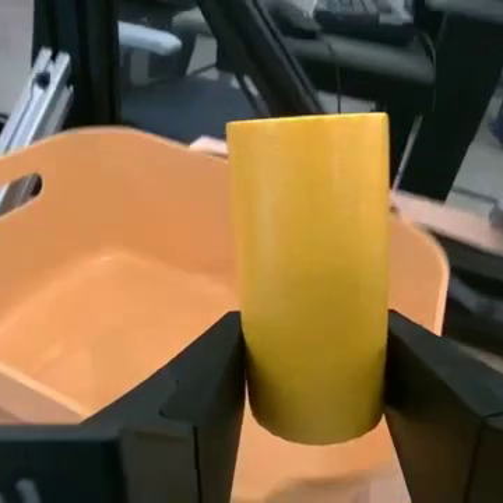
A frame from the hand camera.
Q1. in the cam frame, jaws up or down toward the yellow block seen at (310, 266)
A1. up

